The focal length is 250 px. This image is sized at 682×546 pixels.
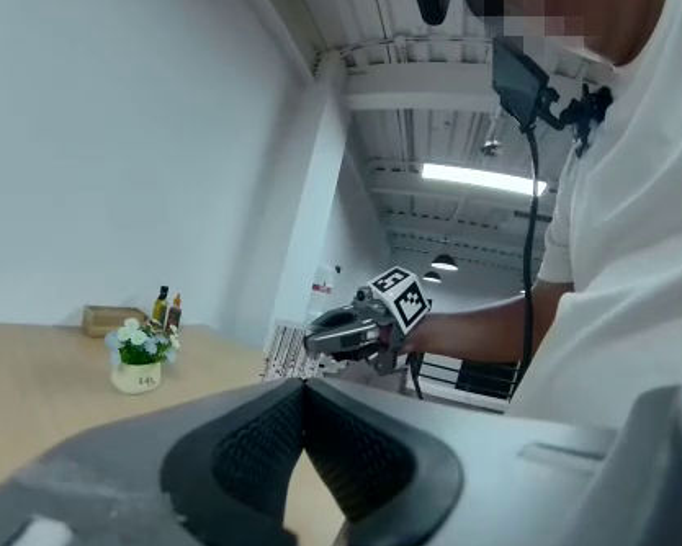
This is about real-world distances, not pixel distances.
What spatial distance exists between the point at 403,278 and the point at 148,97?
109.0 centimetres

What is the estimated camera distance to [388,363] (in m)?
0.407

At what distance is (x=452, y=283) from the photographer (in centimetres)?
428.8

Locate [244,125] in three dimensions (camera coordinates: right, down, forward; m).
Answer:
(-0.499, -0.804, 1.122)

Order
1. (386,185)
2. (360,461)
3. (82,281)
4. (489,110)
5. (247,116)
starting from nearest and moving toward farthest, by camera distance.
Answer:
1. (360,461)
2. (82,281)
3. (247,116)
4. (489,110)
5. (386,185)

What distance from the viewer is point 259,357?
1.027m

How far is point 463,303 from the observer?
165.95 inches

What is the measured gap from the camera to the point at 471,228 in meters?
3.997

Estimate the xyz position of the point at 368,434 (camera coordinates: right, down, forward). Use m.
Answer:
(0.010, 0.052, 0.074)

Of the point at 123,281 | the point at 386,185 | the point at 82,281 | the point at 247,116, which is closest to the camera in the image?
the point at 82,281

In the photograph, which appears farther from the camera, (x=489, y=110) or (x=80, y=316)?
(x=489, y=110)

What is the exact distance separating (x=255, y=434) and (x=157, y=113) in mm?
1142

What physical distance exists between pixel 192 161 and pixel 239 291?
79.6 cm

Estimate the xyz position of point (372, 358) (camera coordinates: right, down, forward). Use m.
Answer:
(0.053, 0.140, 0.404)

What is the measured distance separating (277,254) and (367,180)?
2.375 m

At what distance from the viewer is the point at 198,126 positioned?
876mm

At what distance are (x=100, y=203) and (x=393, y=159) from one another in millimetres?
3111

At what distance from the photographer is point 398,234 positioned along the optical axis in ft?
14.903

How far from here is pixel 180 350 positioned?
78.8 centimetres

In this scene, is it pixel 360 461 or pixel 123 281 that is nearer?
pixel 360 461

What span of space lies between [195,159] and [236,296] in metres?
0.812

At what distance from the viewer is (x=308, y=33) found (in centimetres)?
134.5
